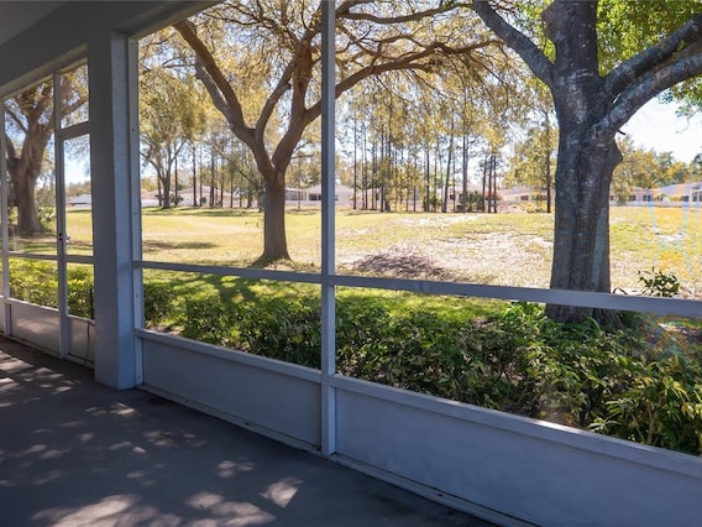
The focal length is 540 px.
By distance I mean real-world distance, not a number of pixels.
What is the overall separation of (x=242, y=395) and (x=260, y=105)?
2142mm

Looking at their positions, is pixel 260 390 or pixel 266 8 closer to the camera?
pixel 260 390

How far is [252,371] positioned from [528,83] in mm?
2393

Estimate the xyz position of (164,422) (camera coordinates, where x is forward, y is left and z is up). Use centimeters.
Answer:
(353, 122, -104)

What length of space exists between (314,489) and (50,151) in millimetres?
4821

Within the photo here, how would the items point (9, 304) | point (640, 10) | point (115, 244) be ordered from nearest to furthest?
point (640, 10)
point (115, 244)
point (9, 304)

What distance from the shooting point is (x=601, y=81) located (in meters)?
2.62

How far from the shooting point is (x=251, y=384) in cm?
343

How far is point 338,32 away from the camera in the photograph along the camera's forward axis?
388 centimetres

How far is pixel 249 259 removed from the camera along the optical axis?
383cm

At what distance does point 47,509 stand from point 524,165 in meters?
2.90

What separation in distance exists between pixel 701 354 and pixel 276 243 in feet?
8.42

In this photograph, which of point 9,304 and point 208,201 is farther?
point 9,304

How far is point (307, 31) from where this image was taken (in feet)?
13.3

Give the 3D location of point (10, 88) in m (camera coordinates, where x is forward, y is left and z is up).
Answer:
(5.76, 3.63, 1.87)

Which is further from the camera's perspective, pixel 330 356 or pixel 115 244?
pixel 115 244

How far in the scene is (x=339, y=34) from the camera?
388 centimetres

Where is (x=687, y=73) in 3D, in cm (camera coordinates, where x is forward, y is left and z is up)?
(227, -144, 81)

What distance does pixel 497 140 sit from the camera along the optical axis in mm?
3115

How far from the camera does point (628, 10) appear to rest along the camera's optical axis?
2618 millimetres

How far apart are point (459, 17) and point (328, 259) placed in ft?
5.65

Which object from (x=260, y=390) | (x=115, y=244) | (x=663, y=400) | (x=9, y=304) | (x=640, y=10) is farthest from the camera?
(x=9, y=304)

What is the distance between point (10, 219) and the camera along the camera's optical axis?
637cm
